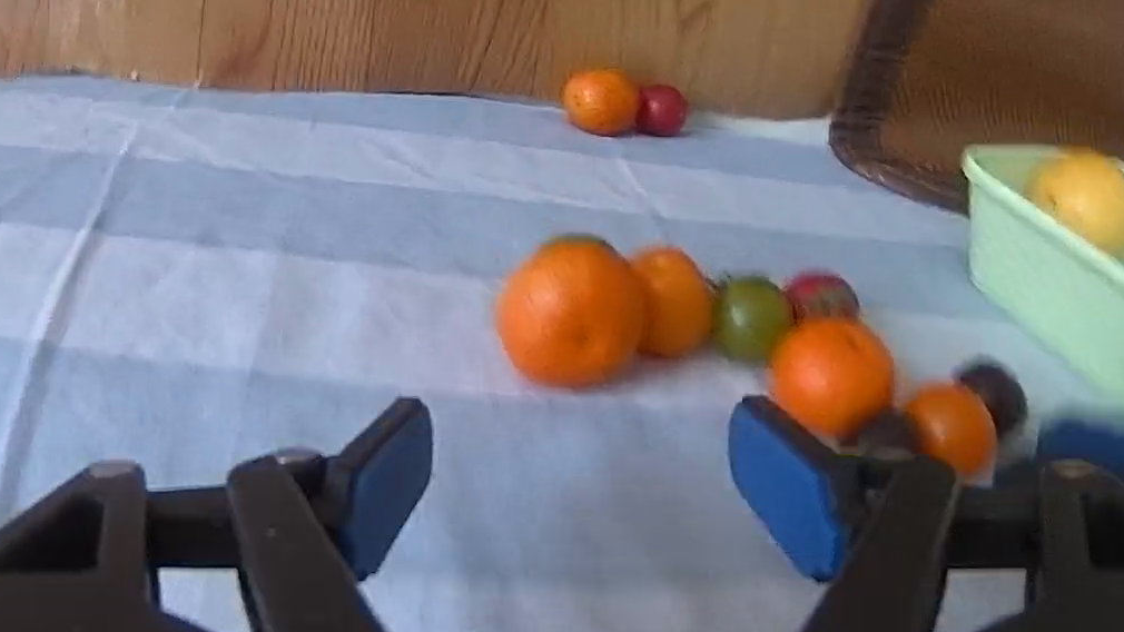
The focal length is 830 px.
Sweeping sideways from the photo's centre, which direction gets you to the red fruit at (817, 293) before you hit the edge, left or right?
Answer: right
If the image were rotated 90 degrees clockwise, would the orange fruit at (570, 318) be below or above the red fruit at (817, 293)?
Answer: above
